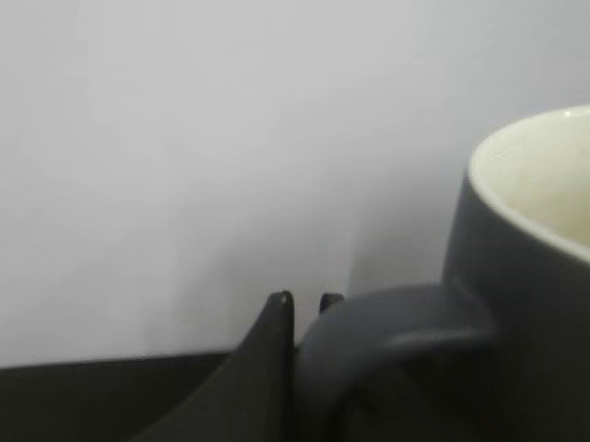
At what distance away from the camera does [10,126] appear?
0.171 metres

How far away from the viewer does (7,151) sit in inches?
6.88

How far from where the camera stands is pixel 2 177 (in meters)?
0.179

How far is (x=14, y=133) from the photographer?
0.564 ft

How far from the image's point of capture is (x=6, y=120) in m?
0.170
